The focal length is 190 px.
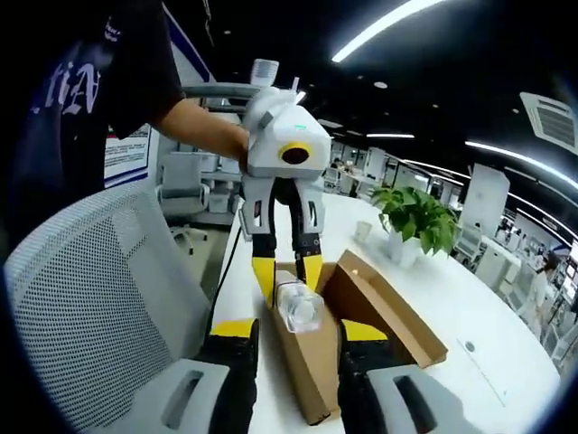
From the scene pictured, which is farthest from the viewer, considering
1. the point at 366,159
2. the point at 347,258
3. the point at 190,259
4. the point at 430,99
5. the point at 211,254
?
the point at 366,159

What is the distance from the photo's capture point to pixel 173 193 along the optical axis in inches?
67.95

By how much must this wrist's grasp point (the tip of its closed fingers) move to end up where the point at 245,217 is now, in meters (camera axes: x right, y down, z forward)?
(-0.062, -0.069, 0.048)

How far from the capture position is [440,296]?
0.500 metres

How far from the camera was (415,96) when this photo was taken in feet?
7.198

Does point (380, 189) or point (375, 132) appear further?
point (375, 132)

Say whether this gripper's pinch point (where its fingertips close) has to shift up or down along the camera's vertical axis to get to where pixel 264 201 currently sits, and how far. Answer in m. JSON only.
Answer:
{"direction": "up", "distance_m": 0.086}

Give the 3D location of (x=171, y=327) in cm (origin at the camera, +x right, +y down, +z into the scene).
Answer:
(-18.8, 14.0, 20.9)

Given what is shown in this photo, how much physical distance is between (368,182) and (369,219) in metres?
4.817

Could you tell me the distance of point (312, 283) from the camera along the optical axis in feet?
0.589

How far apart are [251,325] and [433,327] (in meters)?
0.508

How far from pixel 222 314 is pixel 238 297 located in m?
0.059

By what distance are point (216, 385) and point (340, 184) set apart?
6.129m

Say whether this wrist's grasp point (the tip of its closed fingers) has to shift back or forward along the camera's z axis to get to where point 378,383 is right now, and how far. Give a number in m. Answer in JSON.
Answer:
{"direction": "back", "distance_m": 0.082}

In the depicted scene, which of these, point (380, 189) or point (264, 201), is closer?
point (264, 201)

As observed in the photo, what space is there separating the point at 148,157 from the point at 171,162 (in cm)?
27.8

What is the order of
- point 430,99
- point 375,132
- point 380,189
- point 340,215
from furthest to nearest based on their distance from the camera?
1. point 375,132
2. point 430,99
3. point 340,215
4. point 380,189

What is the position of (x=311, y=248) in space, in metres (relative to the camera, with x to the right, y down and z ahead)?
(0.012, 0.016, 0.189)

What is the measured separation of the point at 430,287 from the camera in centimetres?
54.7

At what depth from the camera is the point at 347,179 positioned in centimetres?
581.5

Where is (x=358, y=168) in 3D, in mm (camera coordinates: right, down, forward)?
(2022, -2149, 5971)

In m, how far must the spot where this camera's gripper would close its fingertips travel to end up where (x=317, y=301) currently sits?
0.007

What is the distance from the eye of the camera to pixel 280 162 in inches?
6.29

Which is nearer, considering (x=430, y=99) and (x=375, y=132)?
(x=430, y=99)

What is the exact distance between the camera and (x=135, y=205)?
18.3 cm

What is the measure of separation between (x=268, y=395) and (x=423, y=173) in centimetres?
645.2

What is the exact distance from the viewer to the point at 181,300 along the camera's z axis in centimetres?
25.5
